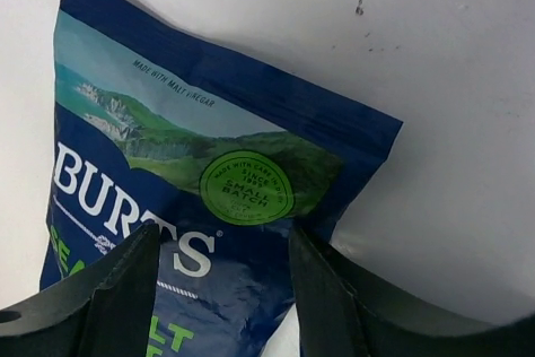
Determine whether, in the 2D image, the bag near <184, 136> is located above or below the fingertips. above
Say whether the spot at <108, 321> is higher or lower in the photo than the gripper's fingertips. lower
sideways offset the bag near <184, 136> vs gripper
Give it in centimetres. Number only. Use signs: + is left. 1.2
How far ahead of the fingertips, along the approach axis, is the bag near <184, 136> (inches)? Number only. 0.9
